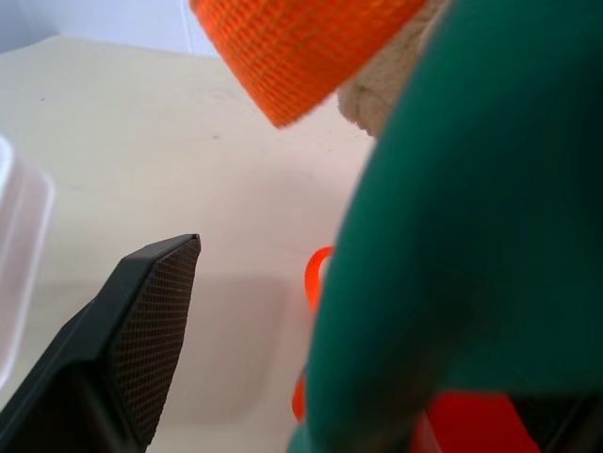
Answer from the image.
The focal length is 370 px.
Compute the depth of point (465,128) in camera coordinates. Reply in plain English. Its depth is about 5.9 cm.
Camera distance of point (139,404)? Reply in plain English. Roughly 6.5 cm from the viewpoint.
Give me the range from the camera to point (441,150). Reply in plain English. I'd estimate 6.0 cm.
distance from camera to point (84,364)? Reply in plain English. I'd estimate 5.6 cm.
